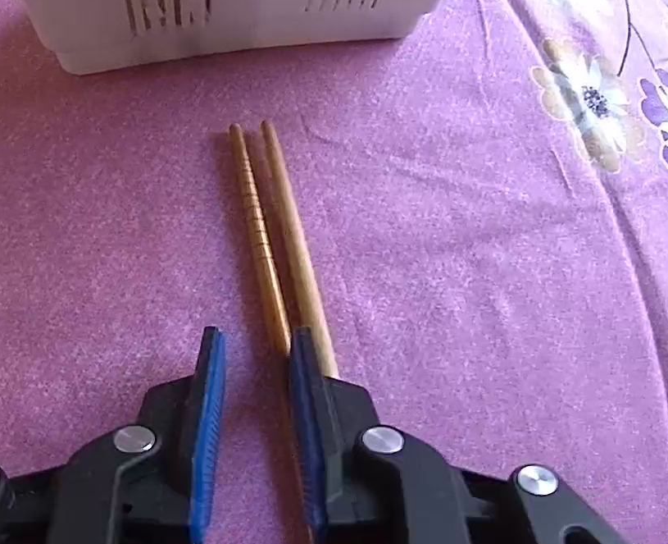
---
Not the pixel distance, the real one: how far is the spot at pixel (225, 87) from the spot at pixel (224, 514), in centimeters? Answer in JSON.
{"value_cm": 13.0}
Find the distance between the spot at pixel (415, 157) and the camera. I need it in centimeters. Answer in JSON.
{"value_cm": 16.3}
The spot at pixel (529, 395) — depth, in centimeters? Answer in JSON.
{"value_cm": 15.3}
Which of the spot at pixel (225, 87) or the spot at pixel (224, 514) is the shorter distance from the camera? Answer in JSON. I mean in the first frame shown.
{"value": "spot at pixel (224, 514)"}
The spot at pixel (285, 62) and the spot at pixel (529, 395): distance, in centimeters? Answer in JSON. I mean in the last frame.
{"value_cm": 13.7}
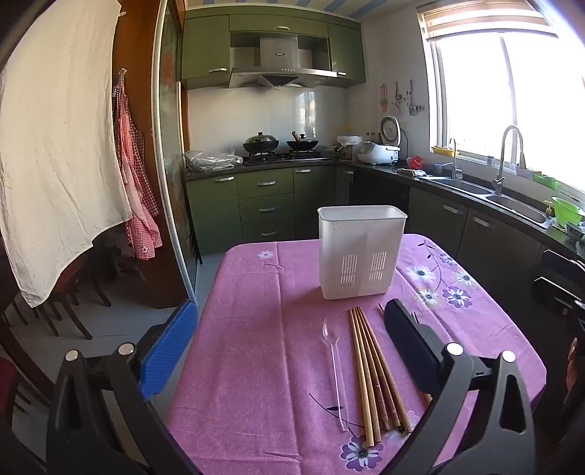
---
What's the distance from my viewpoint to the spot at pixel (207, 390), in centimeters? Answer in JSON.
{"value_cm": 23.5}
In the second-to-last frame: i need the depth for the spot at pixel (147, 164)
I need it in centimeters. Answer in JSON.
{"value_cm": 14.2}
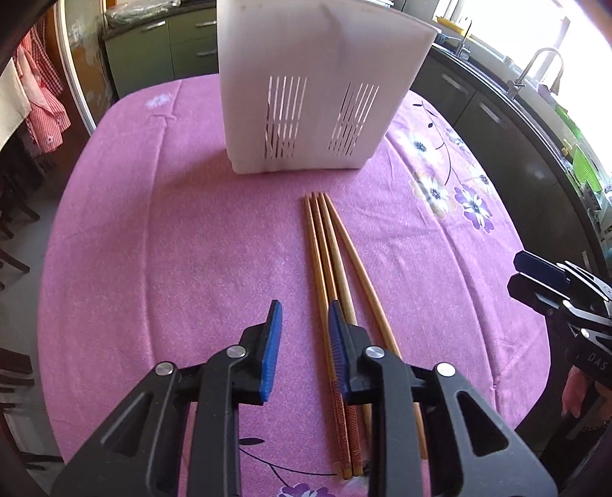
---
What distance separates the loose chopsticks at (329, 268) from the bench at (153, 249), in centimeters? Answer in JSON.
{"value_cm": 13.7}
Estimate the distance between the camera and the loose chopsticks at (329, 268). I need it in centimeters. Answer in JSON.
{"value_cm": 16.9}
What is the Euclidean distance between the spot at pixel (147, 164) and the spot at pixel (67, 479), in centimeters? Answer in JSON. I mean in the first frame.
{"value_cm": 10.1}
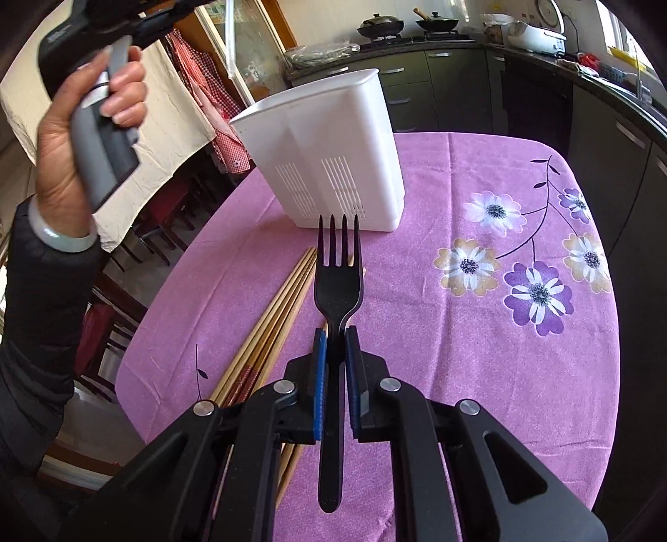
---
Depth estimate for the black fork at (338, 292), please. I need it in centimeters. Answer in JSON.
{"value_cm": 13.6}
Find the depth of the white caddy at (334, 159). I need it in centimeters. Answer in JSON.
{"value_cm": 20.7}
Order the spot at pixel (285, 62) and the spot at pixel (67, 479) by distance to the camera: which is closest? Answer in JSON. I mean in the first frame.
{"value": "spot at pixel (67, 479)"}
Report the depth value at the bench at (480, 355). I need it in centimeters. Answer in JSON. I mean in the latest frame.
{"value_cm": 16.2}
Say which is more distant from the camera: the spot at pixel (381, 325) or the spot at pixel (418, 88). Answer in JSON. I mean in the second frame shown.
{"value": "spot at pixel (418, 88)"}
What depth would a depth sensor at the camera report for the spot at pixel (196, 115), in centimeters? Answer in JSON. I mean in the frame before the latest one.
{"value_cm": 23.2}
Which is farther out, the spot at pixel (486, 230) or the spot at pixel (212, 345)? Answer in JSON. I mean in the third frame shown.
{"value": "spot at pixel (486, 230)"}
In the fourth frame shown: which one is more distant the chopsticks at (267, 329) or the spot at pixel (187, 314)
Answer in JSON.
{"value": "spot at pixel (187, 314)"}
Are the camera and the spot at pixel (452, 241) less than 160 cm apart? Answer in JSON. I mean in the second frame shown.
{"value": true}
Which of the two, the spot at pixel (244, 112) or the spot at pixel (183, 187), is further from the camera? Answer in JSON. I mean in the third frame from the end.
{"value": "spot at pixel (244, 112)"}
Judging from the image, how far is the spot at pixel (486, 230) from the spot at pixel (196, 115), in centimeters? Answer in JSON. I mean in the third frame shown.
{"value_cm": 38.3}
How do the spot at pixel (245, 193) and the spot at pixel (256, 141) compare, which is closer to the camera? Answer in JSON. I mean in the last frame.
{"value": "spot at pixel (256, 141)"}
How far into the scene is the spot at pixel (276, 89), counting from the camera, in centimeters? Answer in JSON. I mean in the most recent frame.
{"value_cm": 120.5}
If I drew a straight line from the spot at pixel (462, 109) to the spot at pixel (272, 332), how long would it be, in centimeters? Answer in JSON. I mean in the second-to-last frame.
{"value_cm": 93.6}
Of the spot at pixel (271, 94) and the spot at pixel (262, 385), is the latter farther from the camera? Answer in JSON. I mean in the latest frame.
{"value": false}
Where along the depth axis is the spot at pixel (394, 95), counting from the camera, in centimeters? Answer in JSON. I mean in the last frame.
{"value_cm": 131.6}
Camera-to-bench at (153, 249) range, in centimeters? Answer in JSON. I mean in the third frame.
{"value_cm": 15.7}
